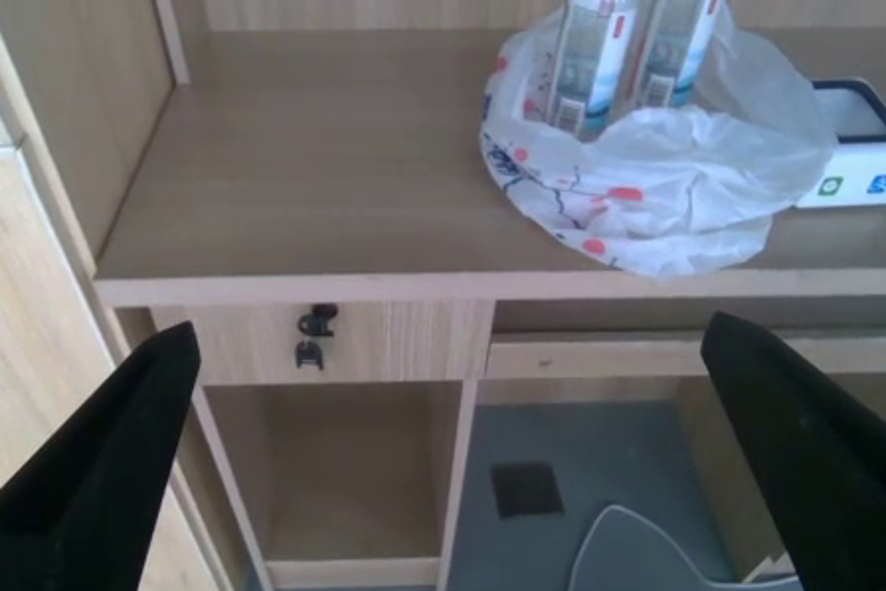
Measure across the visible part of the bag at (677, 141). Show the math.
True size ≈ 27.1 cm
Edges: (481, 144), (835, 140)
Size in pixels = √((835 − 481)² + (144 − 140)²) = 354 px
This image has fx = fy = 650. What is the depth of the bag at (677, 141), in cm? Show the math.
Depth = focal length × true size ÷ size in pixels = 650 × 27.1 ÷ 354 = 49.8 cm
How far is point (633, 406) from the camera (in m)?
1.249
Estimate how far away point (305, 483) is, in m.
1.010
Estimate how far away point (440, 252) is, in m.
0.521
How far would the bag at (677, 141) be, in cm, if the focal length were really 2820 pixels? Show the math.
Depth = focal length × true size ÷ size in pixels = 2820 × 27.1 ÷ 354 = 215.9 cm
